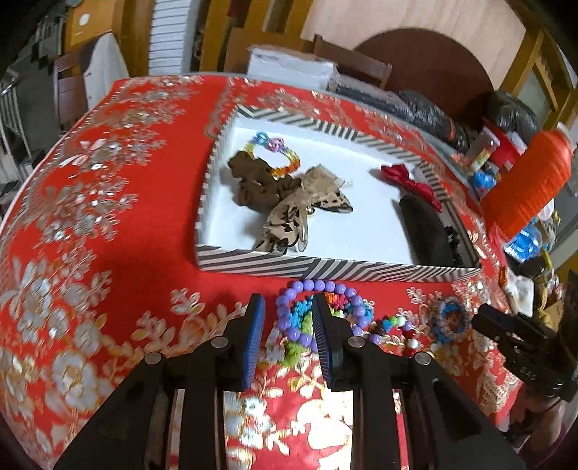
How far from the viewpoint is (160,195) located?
0.187 metres

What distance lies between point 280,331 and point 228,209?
0.116 metres

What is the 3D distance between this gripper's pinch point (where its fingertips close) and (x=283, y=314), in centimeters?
2.3

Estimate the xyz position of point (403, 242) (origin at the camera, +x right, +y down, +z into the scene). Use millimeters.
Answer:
(134, 0, 237)

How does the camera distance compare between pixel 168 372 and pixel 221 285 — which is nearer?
pixel 168 372

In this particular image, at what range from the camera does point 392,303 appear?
189mm

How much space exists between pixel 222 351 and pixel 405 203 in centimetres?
27.2

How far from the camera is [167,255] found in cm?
15.8

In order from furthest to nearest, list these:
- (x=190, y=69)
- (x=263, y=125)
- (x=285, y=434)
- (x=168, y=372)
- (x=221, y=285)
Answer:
(x=190, y=69), (x=263, y=125), (x=221, y=285), (x=285, y=434), (x=168, y=372)

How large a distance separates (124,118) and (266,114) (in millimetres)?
244

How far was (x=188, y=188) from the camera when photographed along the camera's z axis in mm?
201

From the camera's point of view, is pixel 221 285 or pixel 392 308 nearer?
pixel 221 285

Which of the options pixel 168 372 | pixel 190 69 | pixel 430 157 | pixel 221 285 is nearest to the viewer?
pixel 168 372

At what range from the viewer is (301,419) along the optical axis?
116 millimetres

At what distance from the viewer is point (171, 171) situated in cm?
20.8

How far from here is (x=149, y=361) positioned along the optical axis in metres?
0.061

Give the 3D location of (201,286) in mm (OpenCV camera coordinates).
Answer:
(-65, 32, 153)

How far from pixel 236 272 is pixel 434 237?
21.2 cm

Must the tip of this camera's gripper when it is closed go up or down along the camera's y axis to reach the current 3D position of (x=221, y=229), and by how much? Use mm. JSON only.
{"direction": "up", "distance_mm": 46}

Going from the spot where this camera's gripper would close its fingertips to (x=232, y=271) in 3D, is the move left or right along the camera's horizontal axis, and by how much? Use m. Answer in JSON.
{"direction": "left", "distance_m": 0.041}

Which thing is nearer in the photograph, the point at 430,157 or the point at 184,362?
the point at 184,362

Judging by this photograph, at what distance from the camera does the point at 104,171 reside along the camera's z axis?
183 mm

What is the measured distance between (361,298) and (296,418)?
0.104 meters

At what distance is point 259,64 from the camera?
499 millimetres

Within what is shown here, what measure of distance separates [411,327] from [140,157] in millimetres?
343

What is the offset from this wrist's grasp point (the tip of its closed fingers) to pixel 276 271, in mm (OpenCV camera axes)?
(-9, -14, 29)

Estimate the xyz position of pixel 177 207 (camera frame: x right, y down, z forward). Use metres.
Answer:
(-0.104, -0.032, 0.185)
